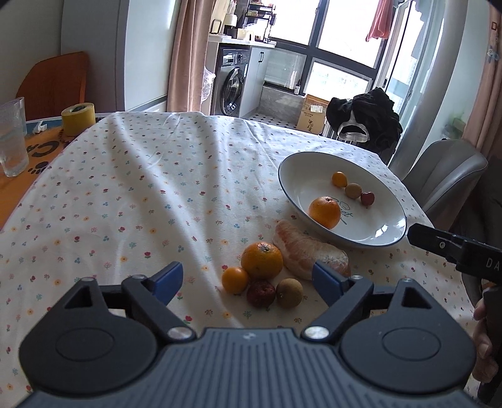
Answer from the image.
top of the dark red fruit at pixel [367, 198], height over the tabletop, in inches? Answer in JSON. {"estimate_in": 1.0}
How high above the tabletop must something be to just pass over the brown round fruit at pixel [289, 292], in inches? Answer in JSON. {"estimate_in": 0.9}
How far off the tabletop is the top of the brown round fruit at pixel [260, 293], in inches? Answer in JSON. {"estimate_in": 0.7}
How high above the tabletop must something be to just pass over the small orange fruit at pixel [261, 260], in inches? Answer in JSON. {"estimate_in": 1.3}
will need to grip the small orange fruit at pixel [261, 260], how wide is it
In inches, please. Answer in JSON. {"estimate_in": 1.6}
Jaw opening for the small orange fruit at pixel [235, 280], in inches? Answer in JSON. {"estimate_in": 1.0}
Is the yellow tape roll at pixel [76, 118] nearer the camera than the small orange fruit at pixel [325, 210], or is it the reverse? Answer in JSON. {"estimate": "small orange fruit"}
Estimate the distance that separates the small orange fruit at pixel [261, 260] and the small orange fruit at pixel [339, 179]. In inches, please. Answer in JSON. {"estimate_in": 9.0}
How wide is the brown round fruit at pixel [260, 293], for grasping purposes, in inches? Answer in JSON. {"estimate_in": 1.0}
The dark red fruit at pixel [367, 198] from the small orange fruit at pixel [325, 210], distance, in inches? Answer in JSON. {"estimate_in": 4.9}
